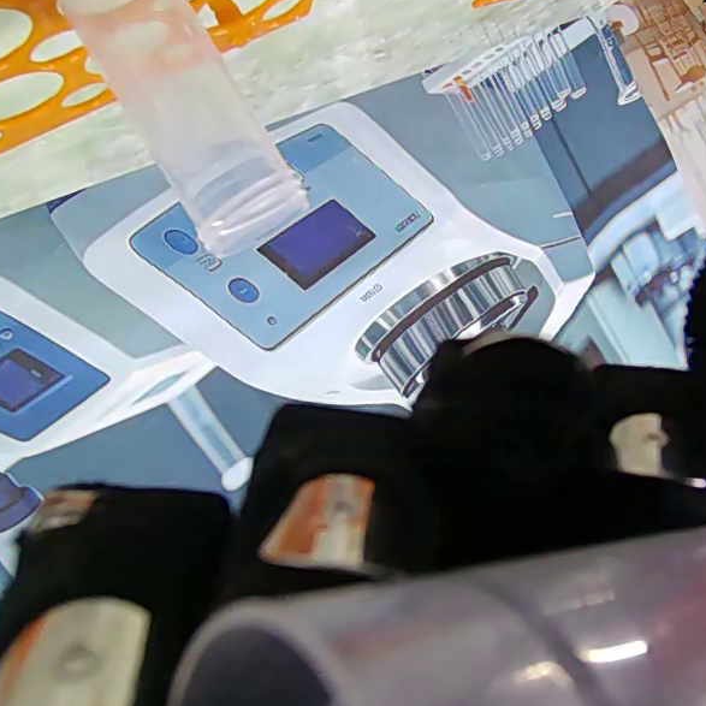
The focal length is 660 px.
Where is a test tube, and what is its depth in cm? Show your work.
Position in the image: (125, 7)
Edge pixels: (134, 126), (226, 69)
Span in pixels = √((226 − 134)² + (126 − 69)²) = 108 px
True span ≈ 2.8 cm
Depth = focal length × true span ÷ span in pixels = 660 × 2.8 ÷ 108 = 17.1 cm
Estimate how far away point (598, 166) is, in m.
1.167
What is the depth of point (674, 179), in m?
1.240
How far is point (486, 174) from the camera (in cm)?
96.7
